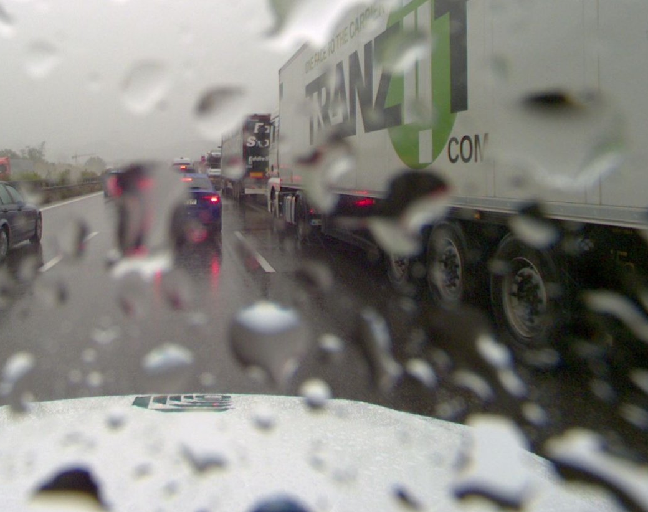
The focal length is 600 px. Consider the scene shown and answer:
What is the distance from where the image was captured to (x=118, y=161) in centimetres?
3477

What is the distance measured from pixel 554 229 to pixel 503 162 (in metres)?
1.05

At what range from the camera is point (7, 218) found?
28.6ft

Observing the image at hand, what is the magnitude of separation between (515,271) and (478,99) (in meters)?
1.38

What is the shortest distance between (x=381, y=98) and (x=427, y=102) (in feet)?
4.56

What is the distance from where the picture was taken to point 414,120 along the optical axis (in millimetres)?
6693

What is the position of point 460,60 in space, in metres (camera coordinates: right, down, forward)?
(1.16, -1.72, 5.60)

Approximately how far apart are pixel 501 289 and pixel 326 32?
21.8 ft

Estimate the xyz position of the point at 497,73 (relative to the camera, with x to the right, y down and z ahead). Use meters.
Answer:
(1.31, -1.43, 5.04)

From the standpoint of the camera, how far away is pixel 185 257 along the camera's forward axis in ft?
44.6

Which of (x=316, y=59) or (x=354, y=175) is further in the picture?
(x=316, y=59)

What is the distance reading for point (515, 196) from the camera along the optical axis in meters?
4.97

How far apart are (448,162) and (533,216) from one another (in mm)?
1417

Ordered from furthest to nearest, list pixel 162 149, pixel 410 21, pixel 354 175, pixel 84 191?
pixel 84 191
pixel 162 149
pixel 354 175
pixel 410 21

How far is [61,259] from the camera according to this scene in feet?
32.7

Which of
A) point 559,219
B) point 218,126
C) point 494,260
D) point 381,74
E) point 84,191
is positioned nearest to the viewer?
point 559,219

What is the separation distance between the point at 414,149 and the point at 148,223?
8215 millimetres

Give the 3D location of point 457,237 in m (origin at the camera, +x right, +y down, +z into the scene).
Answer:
(1.14, -0.20, 5.99)

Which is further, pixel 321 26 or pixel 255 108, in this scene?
pixel 255 108

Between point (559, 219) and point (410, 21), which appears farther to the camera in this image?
point (410, 21)

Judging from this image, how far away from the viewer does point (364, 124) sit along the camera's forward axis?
842 centimetres

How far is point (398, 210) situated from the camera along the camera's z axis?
7155mm

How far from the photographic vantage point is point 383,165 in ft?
25.3
